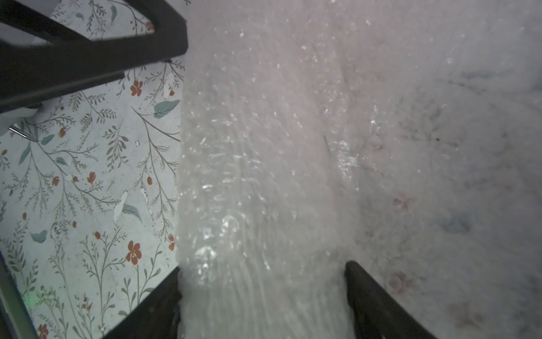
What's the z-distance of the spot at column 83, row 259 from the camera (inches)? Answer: 7.7in.
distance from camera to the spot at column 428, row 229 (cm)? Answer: 12.6cm.
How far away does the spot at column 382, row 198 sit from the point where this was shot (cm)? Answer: 13.6cm.
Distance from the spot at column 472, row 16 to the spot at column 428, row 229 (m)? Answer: 0.150m.
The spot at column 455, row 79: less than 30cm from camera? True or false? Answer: True.
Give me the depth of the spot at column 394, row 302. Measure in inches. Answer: 2.7in.
